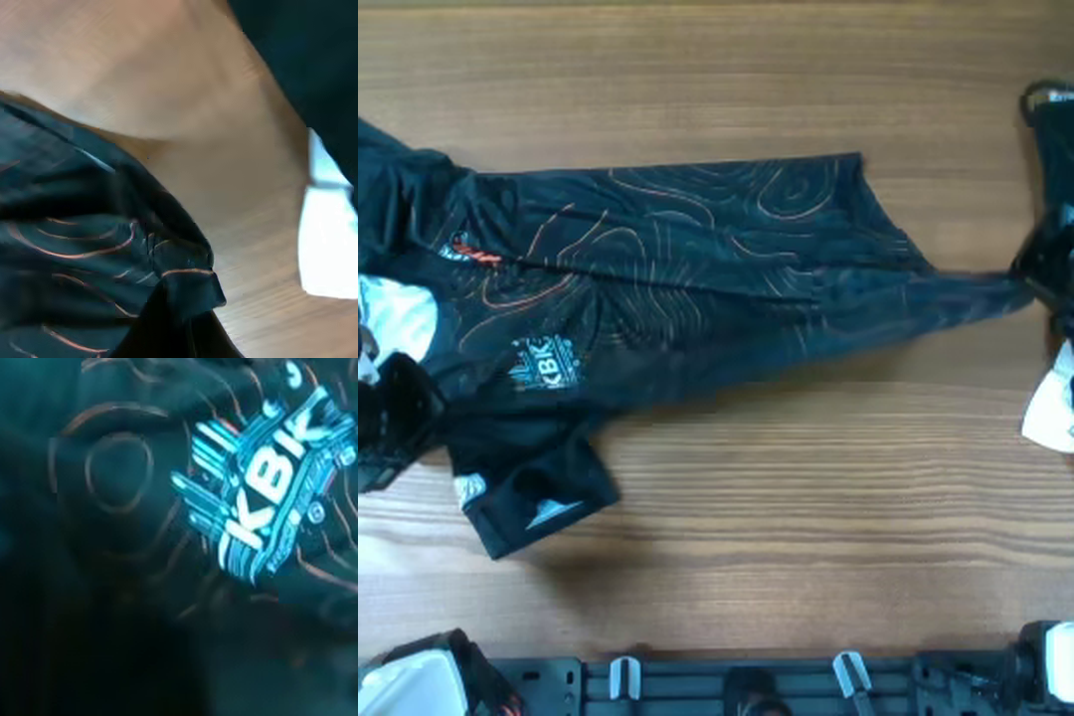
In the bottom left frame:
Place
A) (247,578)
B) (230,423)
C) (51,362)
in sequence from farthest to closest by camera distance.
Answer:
(247,578)
(230,423)
(51,362)

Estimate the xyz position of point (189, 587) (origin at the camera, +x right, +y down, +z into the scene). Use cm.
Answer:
(0.3, 1.9, 21.6)

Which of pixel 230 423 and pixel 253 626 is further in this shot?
pixel 253 626

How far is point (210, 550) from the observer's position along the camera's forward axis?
21.3 cm

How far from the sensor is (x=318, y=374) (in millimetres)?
203

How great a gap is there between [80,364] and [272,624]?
5.27 inches

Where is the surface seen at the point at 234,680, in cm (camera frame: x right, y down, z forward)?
(2.3, 6.1, 24.3)

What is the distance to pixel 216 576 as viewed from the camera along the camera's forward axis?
220 millimetres

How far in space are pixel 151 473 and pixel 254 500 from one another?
0.141ft

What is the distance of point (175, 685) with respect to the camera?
0.228 meters

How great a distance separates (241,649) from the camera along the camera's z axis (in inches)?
9.43

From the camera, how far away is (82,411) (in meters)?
0.172

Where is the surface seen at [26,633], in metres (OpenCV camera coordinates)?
(-0.050, 0.032, 0.181)

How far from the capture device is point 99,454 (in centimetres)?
18.0

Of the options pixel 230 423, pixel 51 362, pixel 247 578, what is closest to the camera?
pixel 51 362

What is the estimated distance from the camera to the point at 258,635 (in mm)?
242

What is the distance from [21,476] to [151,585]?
6.5cm

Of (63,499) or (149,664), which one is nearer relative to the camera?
(63,499)

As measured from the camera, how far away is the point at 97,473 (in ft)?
0.596

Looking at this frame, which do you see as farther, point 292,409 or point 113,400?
point 292,409

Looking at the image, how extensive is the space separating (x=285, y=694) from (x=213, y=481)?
11.1 cm

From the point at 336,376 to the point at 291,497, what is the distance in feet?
0.140

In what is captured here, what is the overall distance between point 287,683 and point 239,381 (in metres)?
0.135
